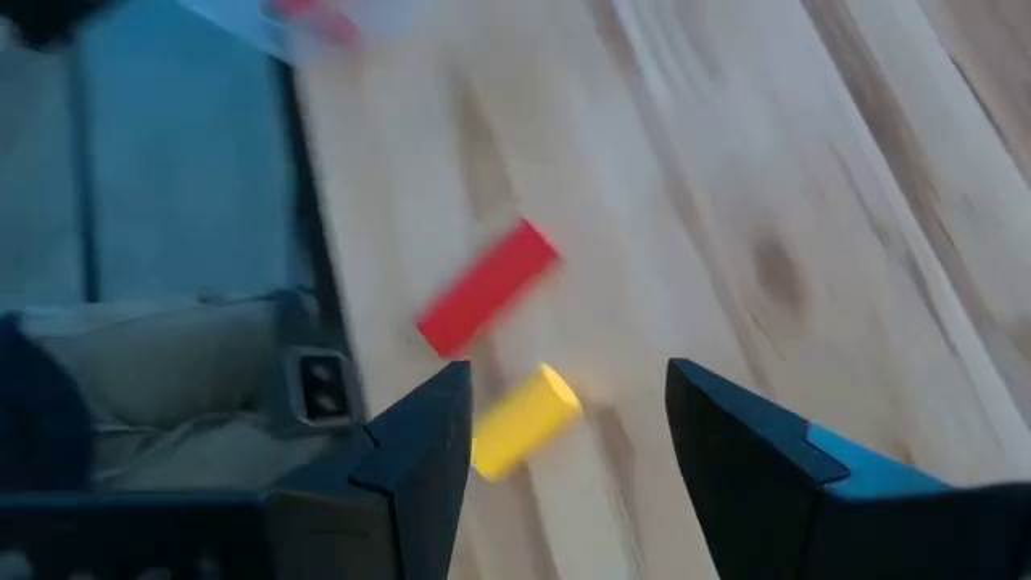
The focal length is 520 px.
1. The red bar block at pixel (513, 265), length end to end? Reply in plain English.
It's about 89 millimetres long.
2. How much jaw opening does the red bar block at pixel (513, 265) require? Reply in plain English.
Looks like 31 millimetres.
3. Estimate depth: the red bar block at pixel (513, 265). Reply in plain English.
About 292 millimetres.
